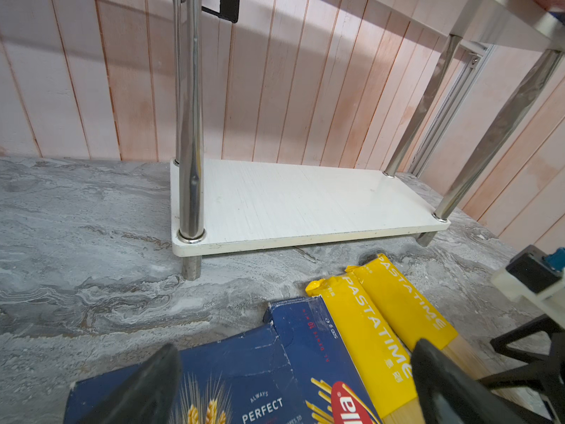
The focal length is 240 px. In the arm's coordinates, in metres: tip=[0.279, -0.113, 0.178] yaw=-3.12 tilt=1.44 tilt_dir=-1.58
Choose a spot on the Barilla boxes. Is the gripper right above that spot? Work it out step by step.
Barilla boxes: at (242, 360)
Going straight down, the gripper lands: below the image
Offset right in the image ≈ -0.019 m
Offset up in the image ≈ 0.039 m
Image right, in the arm's axes = (cos(yaw), sin(yaw)) = (cos(-3.12), sin(-3.12)) = (-1.000, -0.022)
Image up, in the arm's axes = (-sin(yaw), cos(yaw)) = (0.022, -1.000)
Move = offset right * image right + offset up * image up = -0.019 * (-1.000, -0.022) + 0.039 * (0.022, -1.000) = (0.020, -0.039) m
Goal = tip + move = (0.279, -0.113) + (0.020, -0.039) = (0.299, -0.152) m
Distance to move = sqrt(0.020^2 + (-0.039)^2) = 0.044 m
Lined up (within 0.02 m)? 0.044 >= 0.02, so no
